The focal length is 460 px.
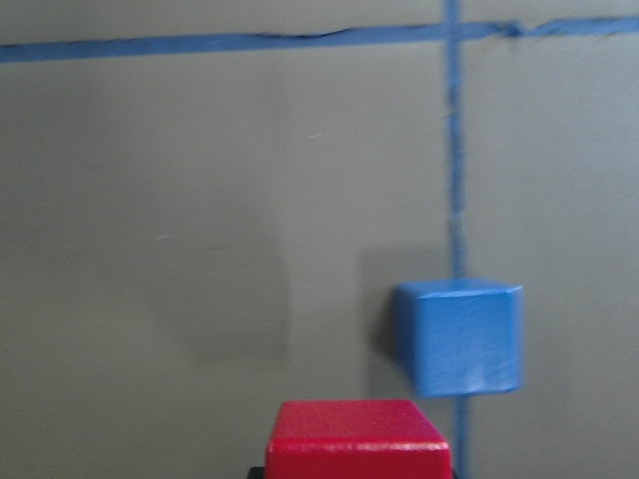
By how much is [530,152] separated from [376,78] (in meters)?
0.099

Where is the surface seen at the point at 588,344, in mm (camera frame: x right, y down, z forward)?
(159, 61, 275)

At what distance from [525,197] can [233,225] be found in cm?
17.0

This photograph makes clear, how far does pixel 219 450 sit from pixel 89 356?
0.298 ft

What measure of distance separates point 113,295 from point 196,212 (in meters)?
0.066

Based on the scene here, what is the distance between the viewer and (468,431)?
0.273m

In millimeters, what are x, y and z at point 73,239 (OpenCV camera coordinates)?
(-138, -1, 259)

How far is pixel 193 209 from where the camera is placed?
262mm

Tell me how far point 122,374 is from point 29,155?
13.3cm

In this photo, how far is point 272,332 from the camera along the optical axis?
26.6cm

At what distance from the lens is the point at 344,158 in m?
0.265

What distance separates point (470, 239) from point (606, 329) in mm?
99

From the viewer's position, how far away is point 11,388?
26.0cm

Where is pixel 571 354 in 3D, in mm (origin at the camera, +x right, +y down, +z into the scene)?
(149, 67, 275)

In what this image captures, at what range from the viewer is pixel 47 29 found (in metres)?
0.255

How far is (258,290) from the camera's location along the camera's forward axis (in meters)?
0.265

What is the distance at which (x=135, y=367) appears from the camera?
0.263 metres

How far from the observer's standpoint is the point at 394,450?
13.3cm
